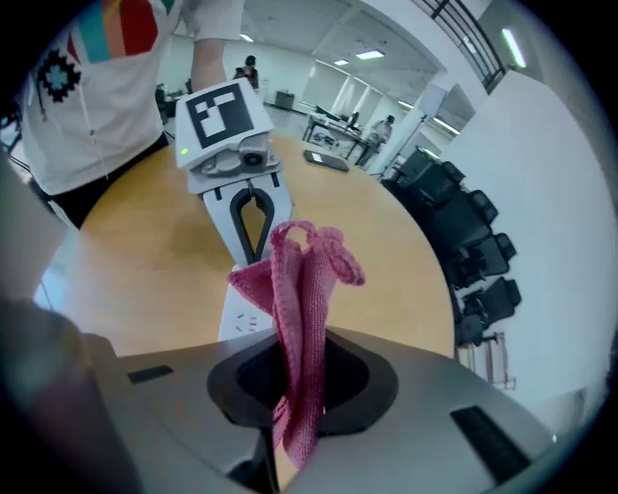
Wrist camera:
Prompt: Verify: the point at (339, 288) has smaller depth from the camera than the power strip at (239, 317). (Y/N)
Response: N

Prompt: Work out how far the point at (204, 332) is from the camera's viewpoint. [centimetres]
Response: About 14.6 cm

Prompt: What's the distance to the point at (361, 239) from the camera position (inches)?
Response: About 12.7 in

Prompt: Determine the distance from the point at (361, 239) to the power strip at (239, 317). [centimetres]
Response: About 28.6 cm

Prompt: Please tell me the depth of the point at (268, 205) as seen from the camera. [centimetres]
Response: About 15.0 cm

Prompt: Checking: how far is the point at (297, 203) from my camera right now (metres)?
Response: About 0.306 m

